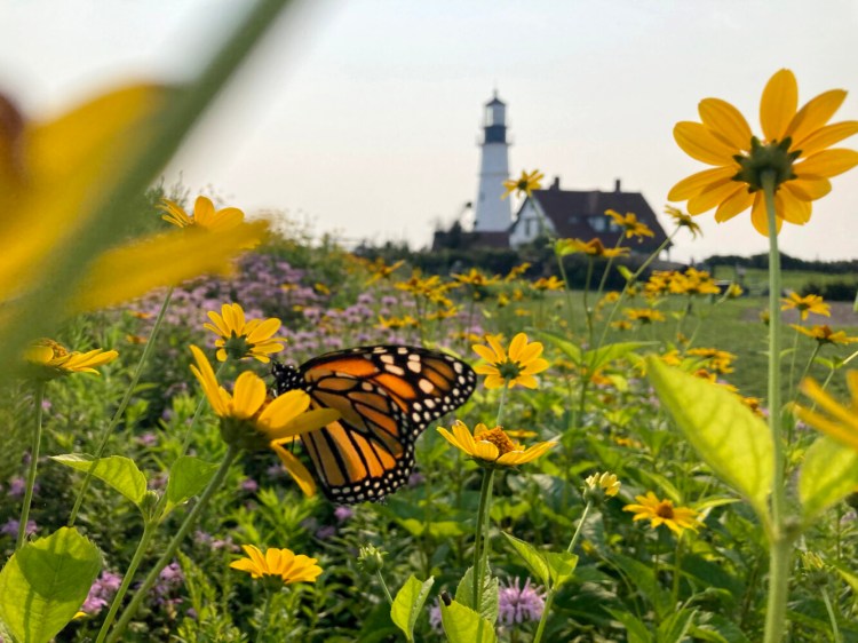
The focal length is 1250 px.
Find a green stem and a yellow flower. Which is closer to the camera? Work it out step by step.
Green stem: at (121, 406), depth ≈ 61.3 cm
Yellow flower: at (257, 409), depth ≈ 53.1 cm
Depths: 53.1 < 61.3
Closer: yellow flower
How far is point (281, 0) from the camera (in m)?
0.244
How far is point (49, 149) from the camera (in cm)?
26.3
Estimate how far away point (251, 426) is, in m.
0.530
